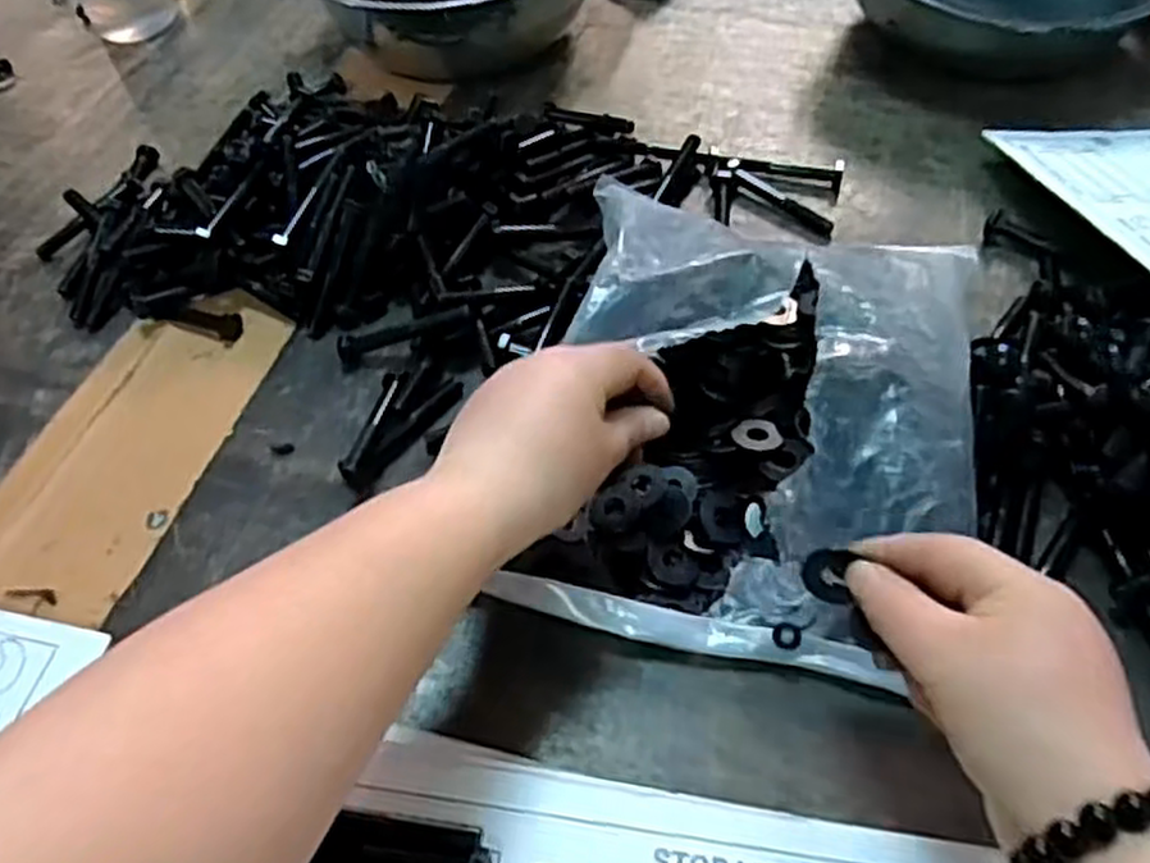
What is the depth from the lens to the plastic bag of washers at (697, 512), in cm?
45.7
